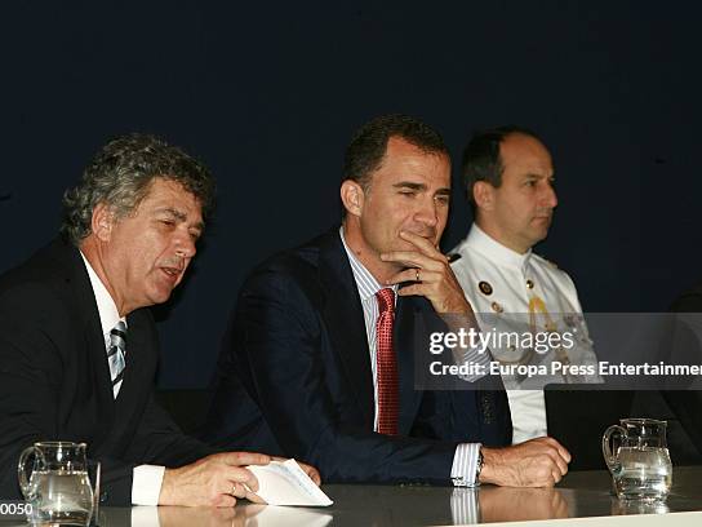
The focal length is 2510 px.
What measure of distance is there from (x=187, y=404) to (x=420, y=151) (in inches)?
58.3

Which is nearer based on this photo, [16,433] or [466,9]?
[16,433]

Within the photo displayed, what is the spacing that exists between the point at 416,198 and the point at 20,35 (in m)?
1.51

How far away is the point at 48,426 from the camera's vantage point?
478 cm

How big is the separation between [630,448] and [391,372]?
1648 mm

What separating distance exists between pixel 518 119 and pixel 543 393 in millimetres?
1666

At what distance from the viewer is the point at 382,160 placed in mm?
6567

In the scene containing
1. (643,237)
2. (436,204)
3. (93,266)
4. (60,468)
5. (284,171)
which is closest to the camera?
(60,468)

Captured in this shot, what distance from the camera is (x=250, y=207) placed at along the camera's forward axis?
27.0ft

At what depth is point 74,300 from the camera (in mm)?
5182

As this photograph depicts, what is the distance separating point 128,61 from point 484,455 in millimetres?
2889

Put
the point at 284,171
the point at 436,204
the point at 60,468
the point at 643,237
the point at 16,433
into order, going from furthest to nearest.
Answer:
the point at 643,237, the point at 284,171, the point at 436,204, the point at 16,433, the point at 60,468

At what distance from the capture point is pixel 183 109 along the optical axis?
25.9 feet

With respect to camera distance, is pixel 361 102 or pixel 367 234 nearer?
pixel 367 234

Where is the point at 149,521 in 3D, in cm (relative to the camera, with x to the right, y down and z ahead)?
(-33, 42, 405)

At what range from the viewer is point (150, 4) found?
25.6ft

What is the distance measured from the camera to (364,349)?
20.2ft

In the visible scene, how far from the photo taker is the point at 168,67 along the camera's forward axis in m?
7.85

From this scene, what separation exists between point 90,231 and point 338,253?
3.14 feet

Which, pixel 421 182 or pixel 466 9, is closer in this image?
pixel 421 182

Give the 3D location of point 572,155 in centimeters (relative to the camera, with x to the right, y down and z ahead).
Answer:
(85, -41, 967)

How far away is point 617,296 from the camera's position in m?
9.82

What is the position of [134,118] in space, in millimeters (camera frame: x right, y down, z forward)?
(-666, -447, 7732)
